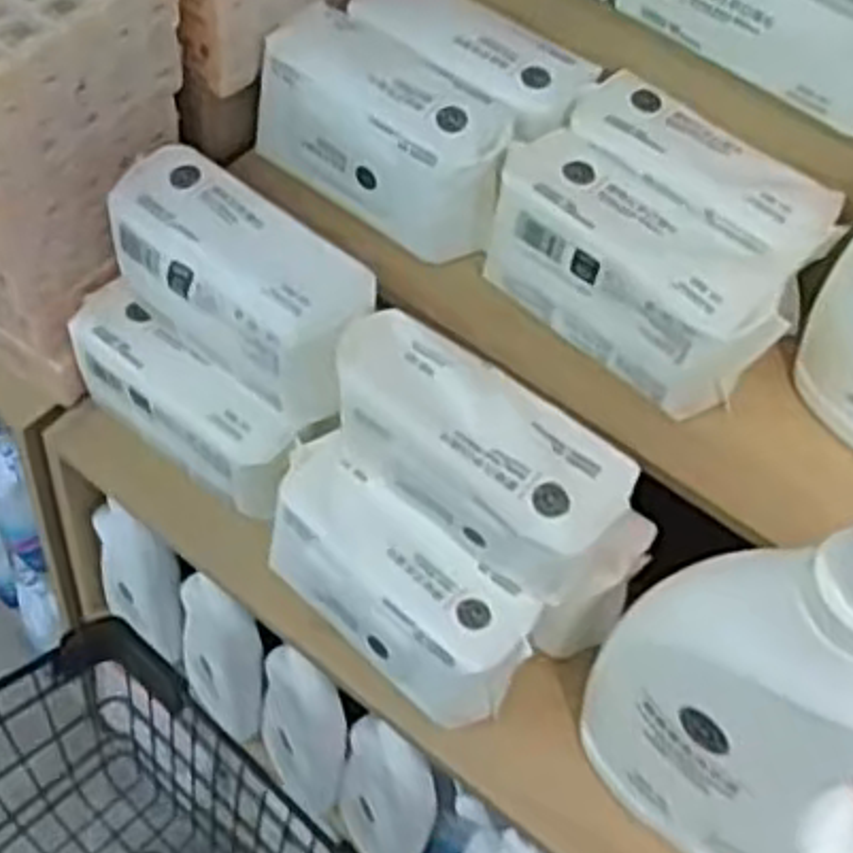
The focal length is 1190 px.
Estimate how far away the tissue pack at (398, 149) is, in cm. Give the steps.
Opposite edges: (262, 62), (494, 205)
Actual size ≈ 19.8 cm
Size in the image = √((494 − 262)² + (205 − 62)²) = 273 px
Distance from the camera = focal length × actual size ÷ size in the image = 1190 × 19.8 ÷ 273 = 86.3 cm
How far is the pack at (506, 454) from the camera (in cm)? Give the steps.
Opposite edges: (349, 323), (637, 520)
Actual size ≈ 21.6 cm
Size in the image = √((637 − 349)² + (520 − 323)²) = 349 px
Distance from the camera = focal length × actual size ÷ size in the image = 1190 × 21.6 ÷ 349 = 73.7 cm
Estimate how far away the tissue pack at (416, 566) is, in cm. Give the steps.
Opposite edges: (281, 485), (510, 684)
Actual size ≈ 20.0 cm
Size in the image = √((510 − 281)² + (684 − 485)²) = 303 px
Distance from the camera = focal length × actual size ÷ size in the image = 1190 × 20.0 ÷ 303 = 78.5 cm
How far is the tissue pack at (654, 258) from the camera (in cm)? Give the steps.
Opposite edges: (502, 166), (761, 356)
Actual size ≈ 21.6 cm
Size in the image = √((761 − 502)² + (356 − 166)²) = 321 px
Distance from the camera = focal length × actual size ÷ size in the image = 1190 × 21.6 ÷ 321 = 80.1 cm
